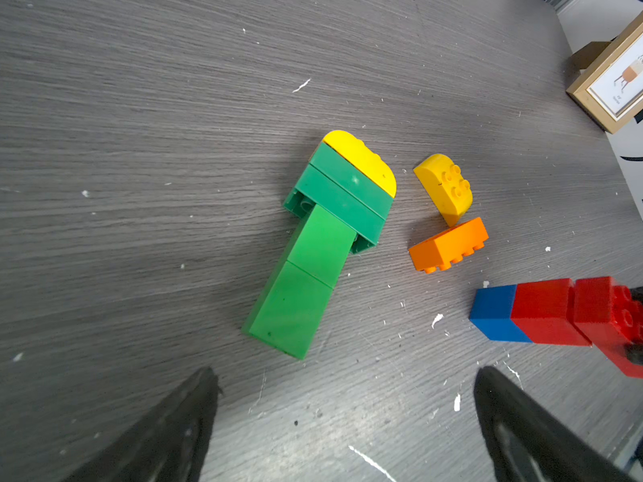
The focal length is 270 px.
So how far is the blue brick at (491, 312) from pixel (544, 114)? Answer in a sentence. The estimated distance from pixel (544, 114) to the blue brick at (491, 312) is 0.374 meters.
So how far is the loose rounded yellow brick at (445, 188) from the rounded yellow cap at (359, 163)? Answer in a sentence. The estimated distance from the rounded yellow cap at (359, 163) to the loose rounded yellow brick at (445, 188) is 0.098 meters.
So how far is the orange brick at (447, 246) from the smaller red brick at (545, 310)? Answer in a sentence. The estimated distance from the smaller red brick at (545, 310) to the orange brick at (447, 246) is 0.078 meters.
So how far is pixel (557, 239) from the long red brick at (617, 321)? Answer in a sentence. The estimated distance from the long red brick at (617, 321) to pixel (557, 239) is 0.223 meters.
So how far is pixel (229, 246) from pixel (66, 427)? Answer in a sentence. The estimated distance from pixel (66, 427) to pixel (229, 246) is 0.099 meters.
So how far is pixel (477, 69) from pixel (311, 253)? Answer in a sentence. The estimated distance from pixel (311, 253) to pixel (477, 69) is 0.368 meters.
